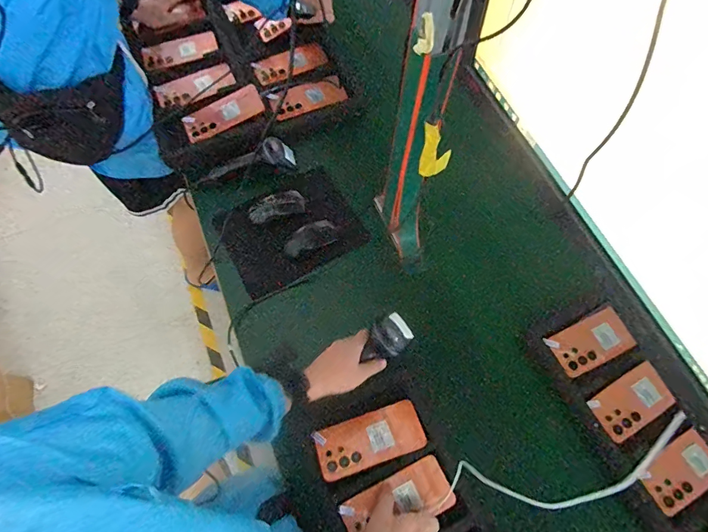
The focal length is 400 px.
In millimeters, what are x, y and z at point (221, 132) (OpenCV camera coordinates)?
(-272, -273, 825)

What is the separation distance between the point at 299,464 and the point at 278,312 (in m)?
0.26

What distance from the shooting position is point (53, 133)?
2.576ft

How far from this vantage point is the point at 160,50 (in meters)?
0.89

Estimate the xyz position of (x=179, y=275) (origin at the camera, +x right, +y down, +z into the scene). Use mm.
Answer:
(-649, 37, 1498)

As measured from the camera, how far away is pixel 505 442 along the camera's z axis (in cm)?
65.5

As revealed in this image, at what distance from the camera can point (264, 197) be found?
0.78m

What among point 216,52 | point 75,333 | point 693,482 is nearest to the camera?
point 693,482

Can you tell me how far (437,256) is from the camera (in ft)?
2.41

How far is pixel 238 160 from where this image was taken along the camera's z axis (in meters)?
0.81

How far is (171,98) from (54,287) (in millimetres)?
1075

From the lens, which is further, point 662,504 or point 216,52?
point 216,52

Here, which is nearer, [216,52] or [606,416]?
[606,416]

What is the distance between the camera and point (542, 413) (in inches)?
26.55

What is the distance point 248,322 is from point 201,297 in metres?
0.82

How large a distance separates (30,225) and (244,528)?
1663 mm

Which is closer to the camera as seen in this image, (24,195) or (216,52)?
(216,52)

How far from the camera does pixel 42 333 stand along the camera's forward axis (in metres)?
1.42

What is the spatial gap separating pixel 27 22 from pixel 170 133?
26.7cm

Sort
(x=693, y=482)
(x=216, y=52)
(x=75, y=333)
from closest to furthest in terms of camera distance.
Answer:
(x=693, y=482) < (x=216, y=52) < (x=75, y=333)

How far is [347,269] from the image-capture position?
759mm

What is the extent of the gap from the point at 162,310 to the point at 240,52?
969 millimetres

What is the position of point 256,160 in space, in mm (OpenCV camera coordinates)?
(-191, -207, 791)
